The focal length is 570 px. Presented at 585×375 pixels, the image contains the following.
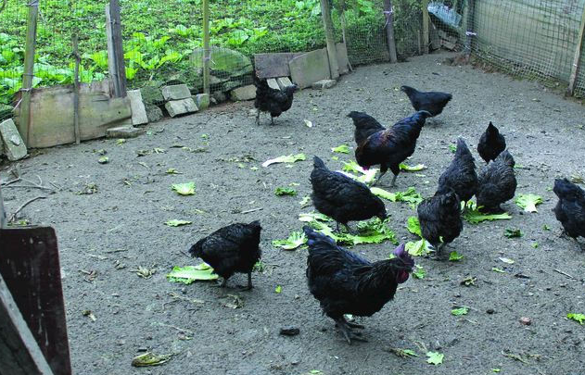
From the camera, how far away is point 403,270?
4816 mm

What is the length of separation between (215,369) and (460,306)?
2434 millimetres

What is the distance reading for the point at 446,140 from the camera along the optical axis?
9.95 m

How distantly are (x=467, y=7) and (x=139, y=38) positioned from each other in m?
7.82

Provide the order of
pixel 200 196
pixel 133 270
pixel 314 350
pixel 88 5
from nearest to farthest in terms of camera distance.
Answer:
pixel 314 350 → pixel 133 270 → pixel 200 196 → pixel 88 5

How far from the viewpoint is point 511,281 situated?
5.94m

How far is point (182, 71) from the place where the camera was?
11388 millimetres

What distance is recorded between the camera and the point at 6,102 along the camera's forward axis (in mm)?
9466

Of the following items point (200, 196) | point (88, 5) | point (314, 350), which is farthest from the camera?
point (88, 5)

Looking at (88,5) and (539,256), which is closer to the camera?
(539,256)

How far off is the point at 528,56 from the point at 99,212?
32.3 feet

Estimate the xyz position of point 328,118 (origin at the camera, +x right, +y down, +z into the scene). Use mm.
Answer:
(706, -1339, 11041)

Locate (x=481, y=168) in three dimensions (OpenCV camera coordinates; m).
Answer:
(2.85, -0.30, 8.53)

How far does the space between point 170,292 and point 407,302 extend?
2.38 metres

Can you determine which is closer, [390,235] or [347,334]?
[347,334]

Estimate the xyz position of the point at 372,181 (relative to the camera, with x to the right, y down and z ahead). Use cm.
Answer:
(119, -9, 847)

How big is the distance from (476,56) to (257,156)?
724 cm

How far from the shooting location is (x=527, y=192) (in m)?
7.90

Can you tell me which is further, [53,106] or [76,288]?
[53,106]

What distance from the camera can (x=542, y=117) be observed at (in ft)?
35.4

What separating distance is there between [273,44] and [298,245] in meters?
7.05

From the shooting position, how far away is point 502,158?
24.8ft

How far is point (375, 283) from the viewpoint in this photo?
15.9 ft
